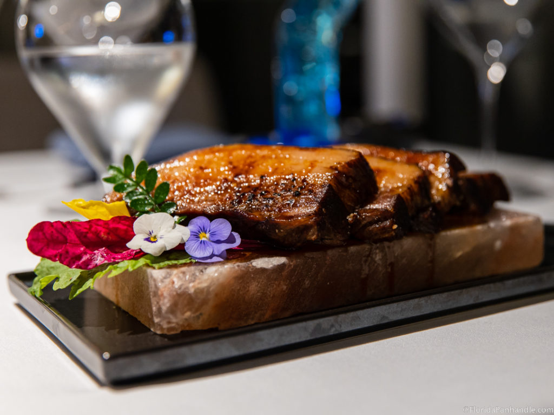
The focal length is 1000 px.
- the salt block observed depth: 397 millimetres
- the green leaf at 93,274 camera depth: 394 millimetres
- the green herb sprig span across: 17 millimetres
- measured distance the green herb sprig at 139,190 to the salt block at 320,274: 83 millimetres
